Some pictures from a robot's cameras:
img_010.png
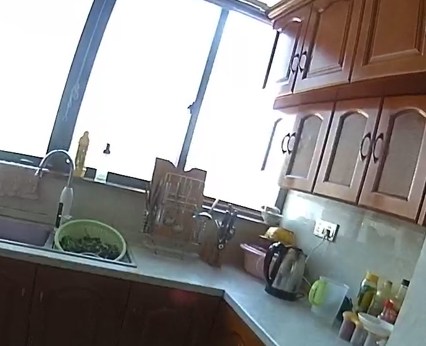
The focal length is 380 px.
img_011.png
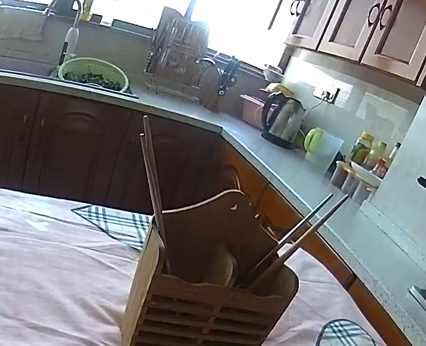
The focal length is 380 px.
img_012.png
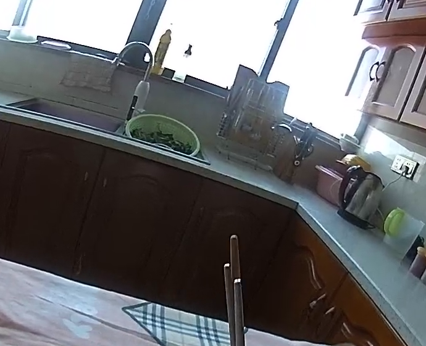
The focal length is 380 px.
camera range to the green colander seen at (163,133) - 1.61m
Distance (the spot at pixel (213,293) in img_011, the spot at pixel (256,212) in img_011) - 0.87m
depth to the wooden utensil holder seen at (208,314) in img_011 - 0.34m
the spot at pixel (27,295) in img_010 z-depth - 1.20m
